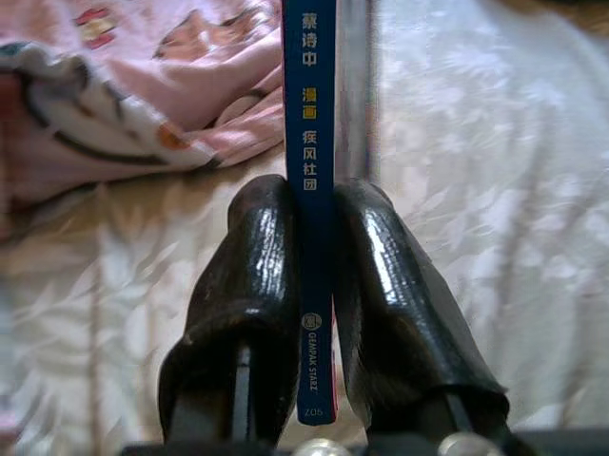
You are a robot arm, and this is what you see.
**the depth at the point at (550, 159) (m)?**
approx. 0.370 meters

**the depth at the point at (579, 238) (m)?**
approx. 0.306 meters

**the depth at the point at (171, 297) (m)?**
approx. 0.271 meters

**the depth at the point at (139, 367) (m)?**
approx. 0.236 meters

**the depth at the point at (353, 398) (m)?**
approx. 0.075 meters

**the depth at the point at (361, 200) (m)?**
approx. 0.077 meters

